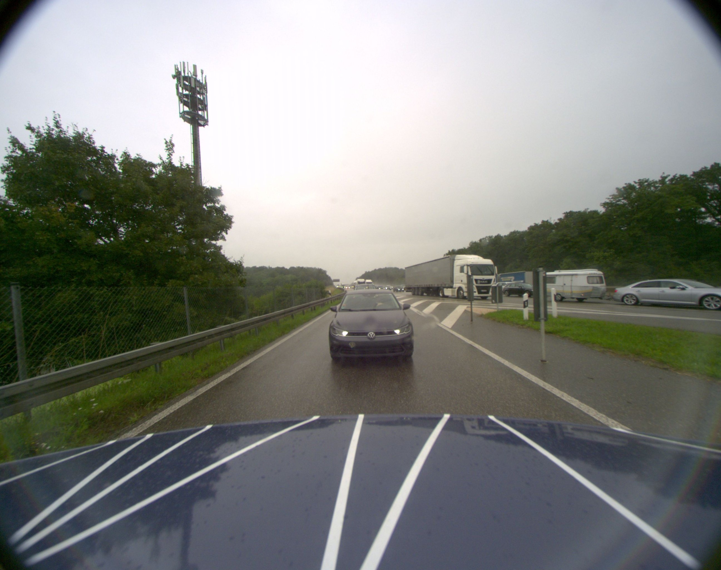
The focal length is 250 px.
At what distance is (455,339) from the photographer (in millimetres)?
7351

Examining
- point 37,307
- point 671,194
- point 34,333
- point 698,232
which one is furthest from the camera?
point 698,232

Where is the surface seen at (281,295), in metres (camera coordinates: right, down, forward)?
(-7.95, 0.80, 24.91)

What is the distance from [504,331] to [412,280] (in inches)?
1031

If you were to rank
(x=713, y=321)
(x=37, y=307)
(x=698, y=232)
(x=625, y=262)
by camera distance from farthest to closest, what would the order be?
(x=698, y=232) > (x=625, y=262) > (x=713, y=321) > (x=37, y=307)

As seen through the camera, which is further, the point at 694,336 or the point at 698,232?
the point at 698,232

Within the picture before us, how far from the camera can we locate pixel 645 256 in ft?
186

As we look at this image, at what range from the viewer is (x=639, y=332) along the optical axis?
6387 mm

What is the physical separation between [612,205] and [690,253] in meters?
28.0

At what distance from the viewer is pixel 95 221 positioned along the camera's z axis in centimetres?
703

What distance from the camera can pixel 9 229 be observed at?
5896 millimetres

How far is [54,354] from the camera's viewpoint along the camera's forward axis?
212 inches

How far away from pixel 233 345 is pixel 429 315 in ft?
28.7

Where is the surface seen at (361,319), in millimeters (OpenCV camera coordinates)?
(-16, 723, 5703)

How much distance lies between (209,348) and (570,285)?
2039 centimetres

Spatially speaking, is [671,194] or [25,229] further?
[671,194]

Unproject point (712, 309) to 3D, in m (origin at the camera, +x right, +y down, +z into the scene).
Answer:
(16.04, 0.97, 11.59)

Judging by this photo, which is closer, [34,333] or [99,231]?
[34,333]

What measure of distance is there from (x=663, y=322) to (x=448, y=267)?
16418 millimetres

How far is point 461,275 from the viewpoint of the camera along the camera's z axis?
72.0ft

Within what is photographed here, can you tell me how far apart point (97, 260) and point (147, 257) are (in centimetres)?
151

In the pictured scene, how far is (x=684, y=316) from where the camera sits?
30.9 ft

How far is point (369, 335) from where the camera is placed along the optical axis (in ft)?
15.3
